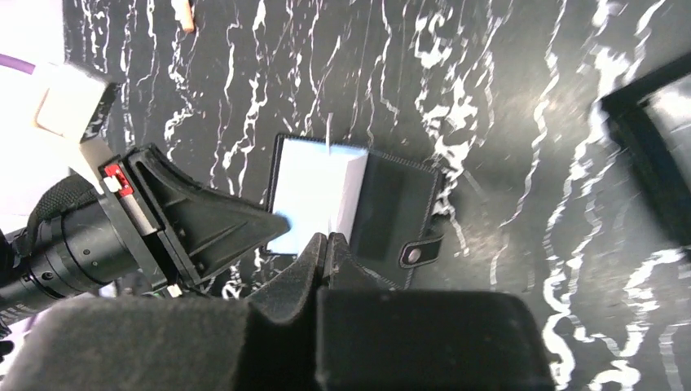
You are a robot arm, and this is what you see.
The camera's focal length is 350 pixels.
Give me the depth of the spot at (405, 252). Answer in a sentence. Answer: The spot at (405, 252) sits 25.7 cm from the camera.
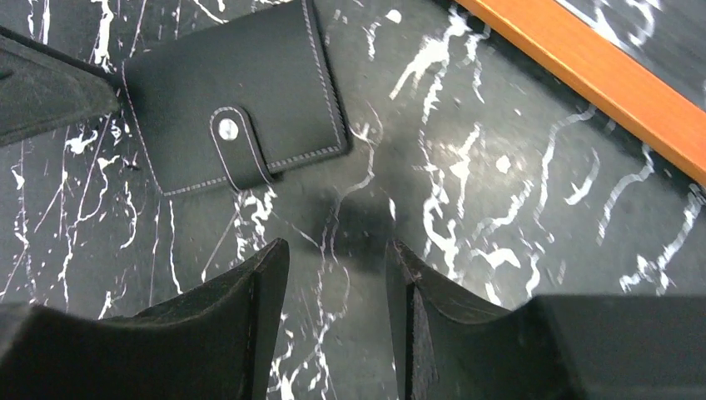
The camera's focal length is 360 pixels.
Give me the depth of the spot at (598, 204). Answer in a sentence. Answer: The spot at (598, 204) sits 17.6 cm from the camera.
